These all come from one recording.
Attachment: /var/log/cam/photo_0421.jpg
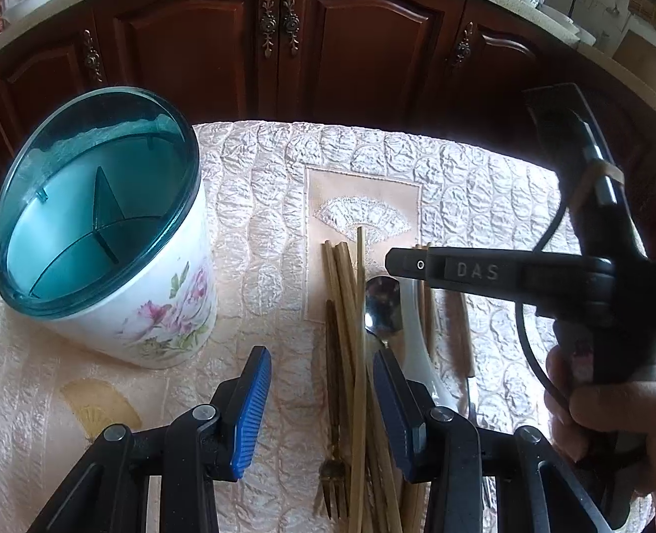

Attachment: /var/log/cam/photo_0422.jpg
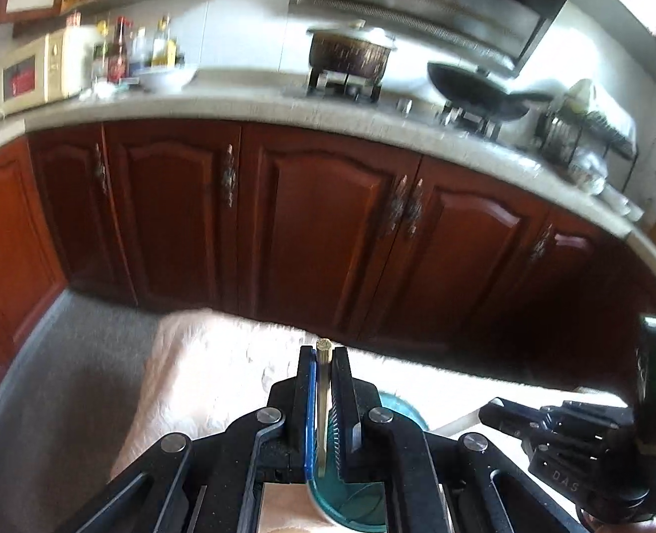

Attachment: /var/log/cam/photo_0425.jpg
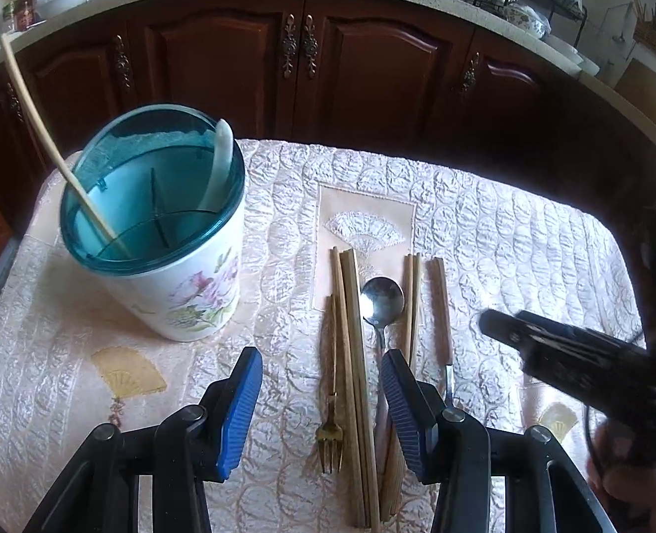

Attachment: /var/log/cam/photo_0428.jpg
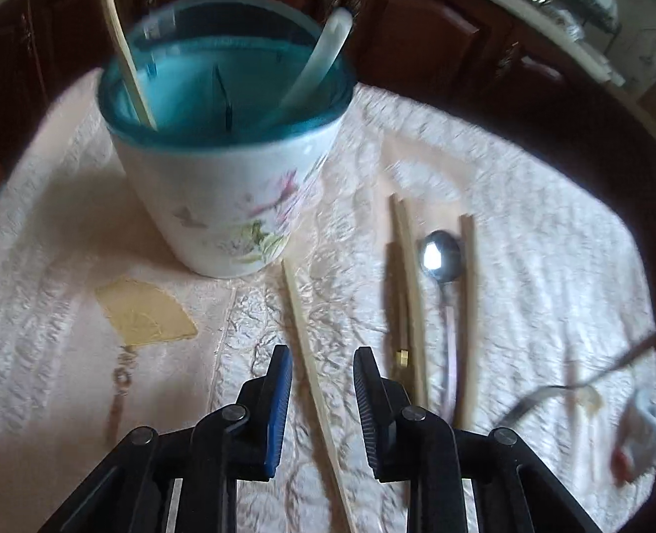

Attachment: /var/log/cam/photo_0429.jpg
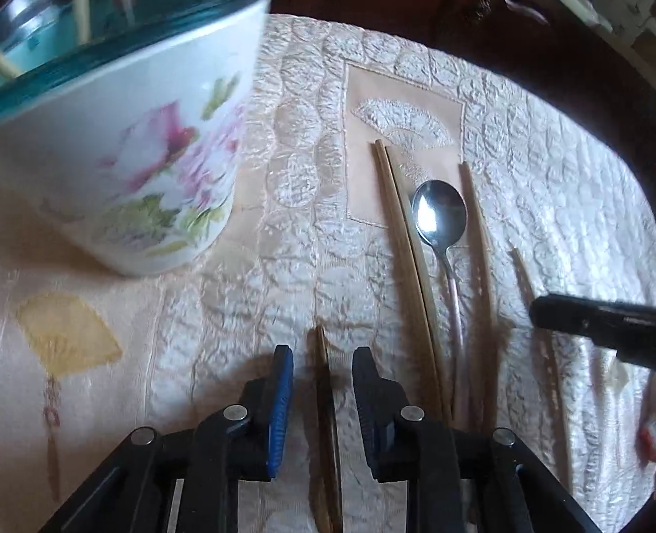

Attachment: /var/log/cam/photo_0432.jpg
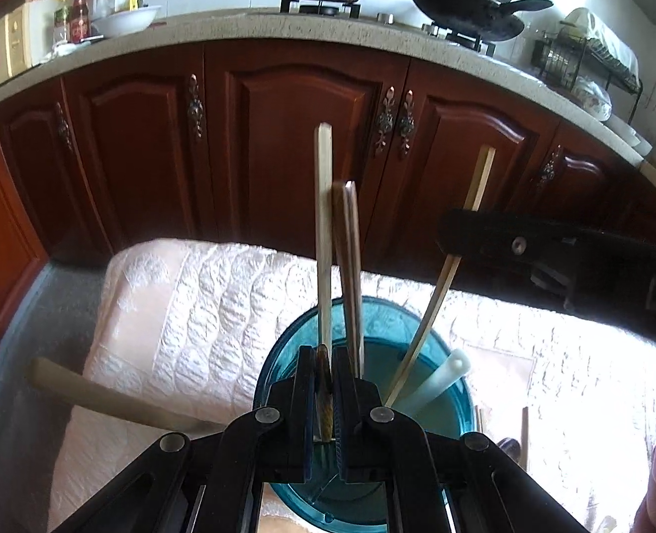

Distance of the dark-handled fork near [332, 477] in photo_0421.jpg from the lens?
approx. 14.7 cm

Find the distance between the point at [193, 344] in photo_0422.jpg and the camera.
approx. 35.4 cm

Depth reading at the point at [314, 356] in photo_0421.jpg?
approx. 19.0 cm

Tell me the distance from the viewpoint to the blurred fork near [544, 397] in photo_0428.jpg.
approx. 18.7 cm

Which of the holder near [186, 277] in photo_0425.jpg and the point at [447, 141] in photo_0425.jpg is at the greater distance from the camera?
the point at [447, 141] in photo_0425.jpg

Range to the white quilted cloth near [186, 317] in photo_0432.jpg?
approx. 25.9 cm

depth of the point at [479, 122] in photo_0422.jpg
approx. 76.4 cm

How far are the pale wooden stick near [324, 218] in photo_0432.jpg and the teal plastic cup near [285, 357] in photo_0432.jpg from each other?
approx. 6.8 cm

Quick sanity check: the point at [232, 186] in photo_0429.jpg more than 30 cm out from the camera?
no

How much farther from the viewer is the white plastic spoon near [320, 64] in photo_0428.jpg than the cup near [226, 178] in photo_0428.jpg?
approx. 2.7 cm

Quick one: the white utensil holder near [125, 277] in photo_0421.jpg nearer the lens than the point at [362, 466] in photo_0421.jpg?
yes

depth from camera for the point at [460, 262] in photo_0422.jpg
approx. 77.6 cm

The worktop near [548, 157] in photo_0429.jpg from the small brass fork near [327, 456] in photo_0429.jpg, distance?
approx. 30.6 cm

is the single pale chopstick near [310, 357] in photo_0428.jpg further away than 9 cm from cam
yes

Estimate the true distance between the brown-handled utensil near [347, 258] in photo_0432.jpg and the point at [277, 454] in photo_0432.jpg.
approx. 9.1 cm

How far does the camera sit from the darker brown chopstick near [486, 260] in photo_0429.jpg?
approx. 17.1 cm

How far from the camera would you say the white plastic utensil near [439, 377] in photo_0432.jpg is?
approx. 14.9 cm

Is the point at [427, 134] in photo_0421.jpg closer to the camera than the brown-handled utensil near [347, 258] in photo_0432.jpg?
no

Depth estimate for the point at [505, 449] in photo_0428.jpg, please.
approx. 6.0 cm

